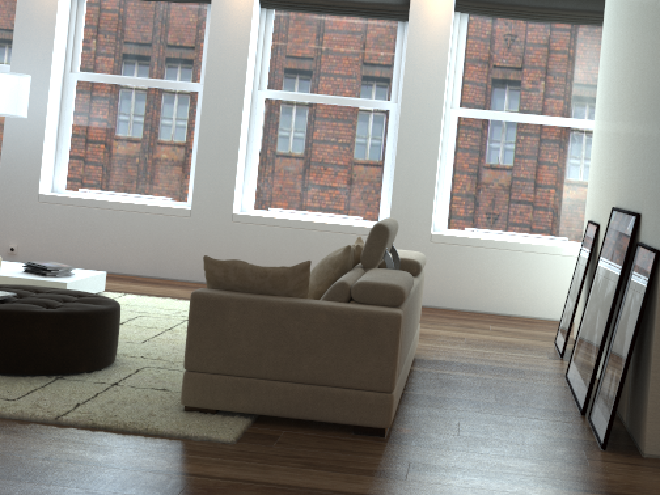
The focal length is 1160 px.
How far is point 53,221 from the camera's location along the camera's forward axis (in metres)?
11.0

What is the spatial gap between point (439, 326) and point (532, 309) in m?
1.46

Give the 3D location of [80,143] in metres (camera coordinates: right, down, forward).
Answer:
(-2.39, -1.01, 11.31)

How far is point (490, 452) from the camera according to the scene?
5392 mm

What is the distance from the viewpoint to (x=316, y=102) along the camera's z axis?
11.0 m

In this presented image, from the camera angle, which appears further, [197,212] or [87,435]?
[197,212]

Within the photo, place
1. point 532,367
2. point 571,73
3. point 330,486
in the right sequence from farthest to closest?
point 571,73, point 532,367, point 330,486

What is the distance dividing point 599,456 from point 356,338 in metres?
1.27

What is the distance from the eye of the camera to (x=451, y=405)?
637 centimetres

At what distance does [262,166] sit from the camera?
11.1 metres

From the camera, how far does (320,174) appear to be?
11040 mm

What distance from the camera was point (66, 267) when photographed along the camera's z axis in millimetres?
8946

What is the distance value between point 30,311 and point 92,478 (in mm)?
1781

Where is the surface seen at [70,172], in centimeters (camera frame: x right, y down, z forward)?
(-249, -73, 1135)

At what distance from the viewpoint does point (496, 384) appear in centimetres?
712

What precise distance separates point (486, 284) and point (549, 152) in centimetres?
139

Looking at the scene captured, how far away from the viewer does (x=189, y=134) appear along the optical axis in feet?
36.7

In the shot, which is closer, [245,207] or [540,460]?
[540,460]

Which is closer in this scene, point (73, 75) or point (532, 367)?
point (532, 367)

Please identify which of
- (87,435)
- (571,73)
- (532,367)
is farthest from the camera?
(571,73)

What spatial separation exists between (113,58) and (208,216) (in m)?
1.86

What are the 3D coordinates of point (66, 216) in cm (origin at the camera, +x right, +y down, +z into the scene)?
(-245, -30, 1102)

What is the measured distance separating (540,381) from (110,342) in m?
2.69
